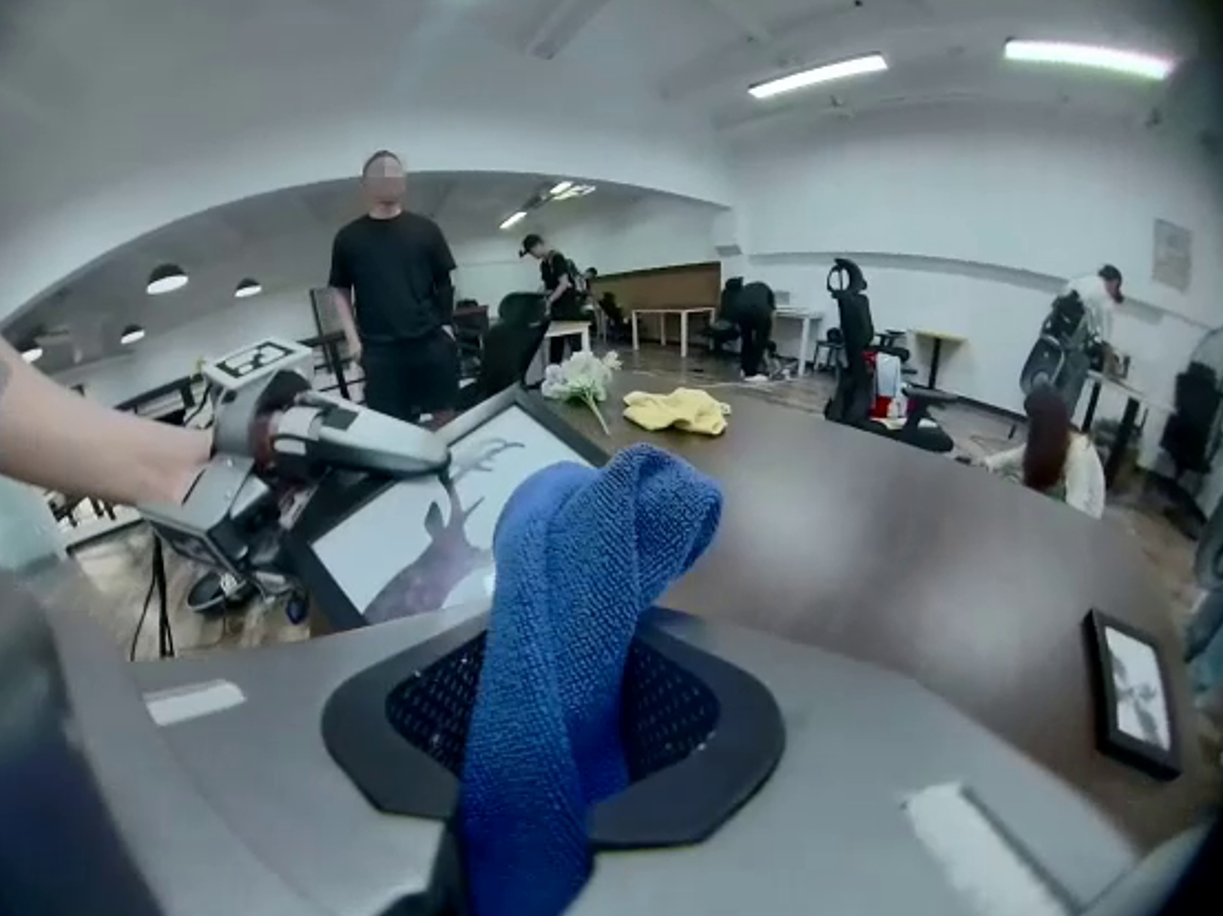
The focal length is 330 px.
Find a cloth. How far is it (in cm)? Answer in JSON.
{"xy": [691, 412], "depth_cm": 53.5}
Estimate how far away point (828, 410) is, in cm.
136.4
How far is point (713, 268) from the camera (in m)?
4.126
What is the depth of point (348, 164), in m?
1.753
